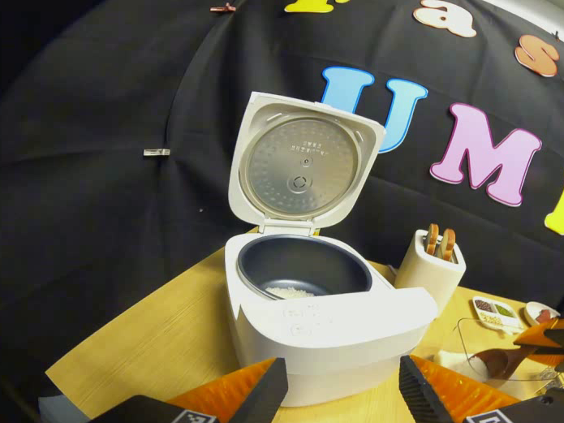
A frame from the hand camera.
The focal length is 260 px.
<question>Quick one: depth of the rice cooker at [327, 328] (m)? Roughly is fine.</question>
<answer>Close to 0.20 m.</answer>
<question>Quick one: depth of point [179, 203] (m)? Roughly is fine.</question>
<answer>Close to 0.91 m.</answer>
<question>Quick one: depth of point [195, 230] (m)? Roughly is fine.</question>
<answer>Close to 0.96 m.</answer>
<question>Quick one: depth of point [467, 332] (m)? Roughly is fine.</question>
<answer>Close to 0.42 m.</answer>
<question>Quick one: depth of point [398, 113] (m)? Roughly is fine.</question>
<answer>Close to 0.69 m.</answer>
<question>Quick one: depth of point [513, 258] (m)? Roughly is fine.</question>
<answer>Close to 0.63 m.</answer>
